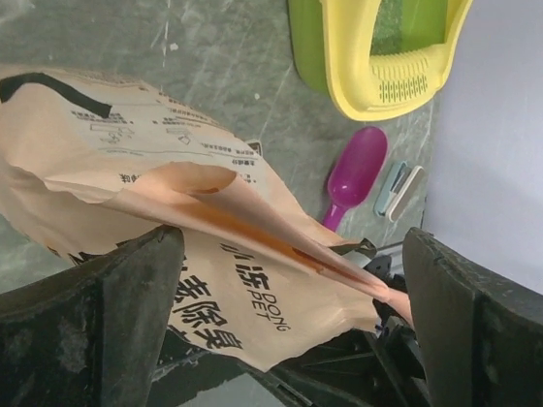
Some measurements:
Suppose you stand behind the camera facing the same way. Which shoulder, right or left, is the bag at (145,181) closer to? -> Left.
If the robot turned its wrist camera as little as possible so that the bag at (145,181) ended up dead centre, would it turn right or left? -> Left.
